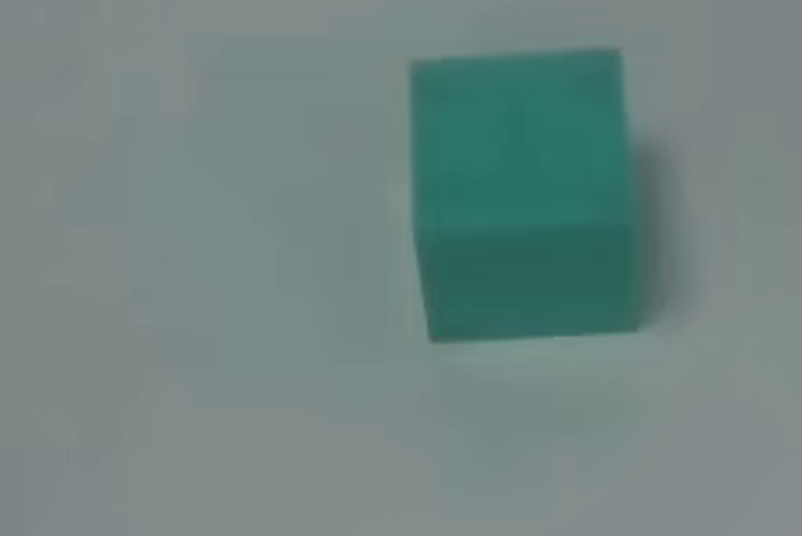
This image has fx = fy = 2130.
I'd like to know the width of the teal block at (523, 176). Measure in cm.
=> I'd estimate 4.0 centimetres.
